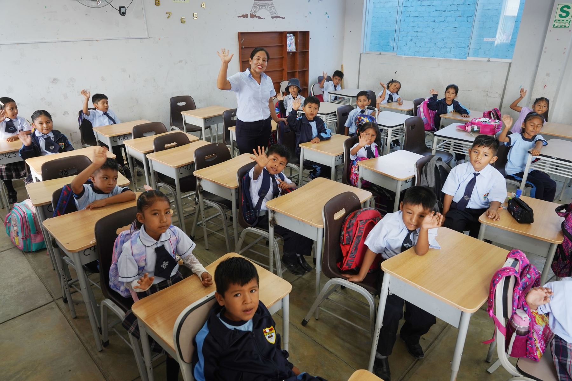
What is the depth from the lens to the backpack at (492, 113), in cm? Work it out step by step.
Edge pixels: (483, 112), (501, 116)
Physical size across the line of sight ≈ 23.7 cm
Size in the image = √((501 - 483)² + (116 - 112)²) = 18 px
Focal length ≈ 360 px
Distance = focal length × physical size / size in the image = 360 × 23.7 / 18 = 474.0 cm
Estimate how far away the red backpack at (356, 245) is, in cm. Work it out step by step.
Edge pixels: (369, 207), (341, 270)
Physical size across the line of sight ≈ 38.8 cm
Size in the image = √((369 - 341)² + (270 - 207)²) = 69 px
Distance = focal length × physical size / size in the image = 360 × 38.8 / 69 = 202.4 cm
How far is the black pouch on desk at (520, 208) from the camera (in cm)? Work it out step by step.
Edge pixels: (509, 199), (532, 222)
Physical size across the line of sight ≈ 19.9 cm
Size in the image = √((532 - 509)² + (222 - 199)²) = 33 px
Distance = focal length × physical size / size in the image = 360 × 19.9 / 33 = 217.1 cm
